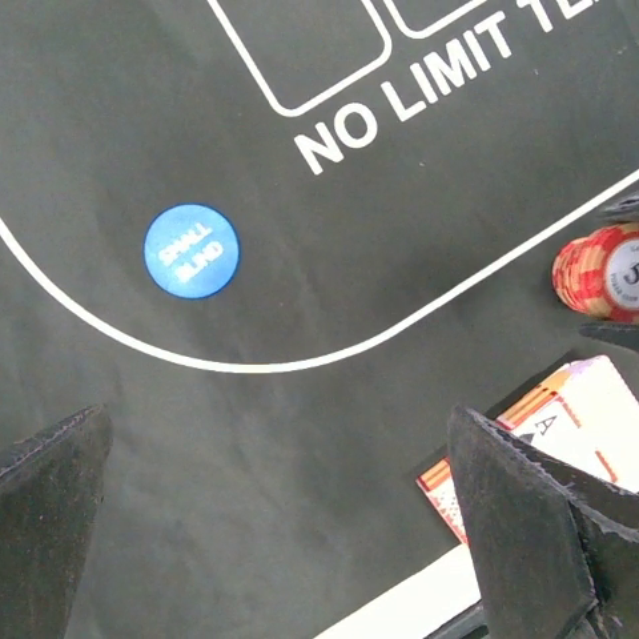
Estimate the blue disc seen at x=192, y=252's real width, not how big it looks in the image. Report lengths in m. Around 0.049 metres across.
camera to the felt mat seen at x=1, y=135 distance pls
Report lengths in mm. 286 millimetres or so.
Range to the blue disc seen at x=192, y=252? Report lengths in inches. I'd say 11.7 inches.
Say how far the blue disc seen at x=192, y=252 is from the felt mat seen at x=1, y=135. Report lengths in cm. 11.1 centimetres
